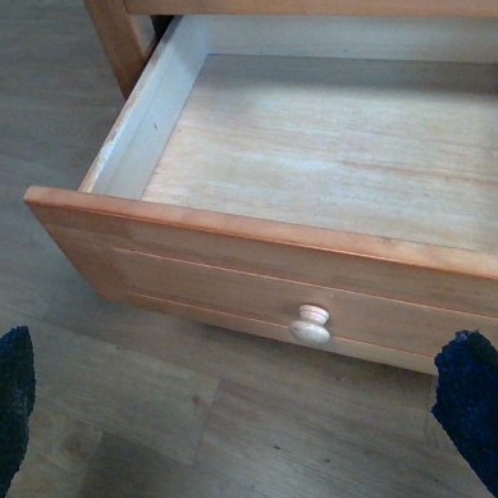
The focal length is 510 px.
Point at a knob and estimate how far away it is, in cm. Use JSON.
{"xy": [307, 329], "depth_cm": 30.5}
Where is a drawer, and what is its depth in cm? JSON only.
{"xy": [382, 167], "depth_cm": 41.3}
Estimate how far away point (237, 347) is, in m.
0.674
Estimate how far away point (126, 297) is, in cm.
41.8
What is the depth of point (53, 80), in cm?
110.5
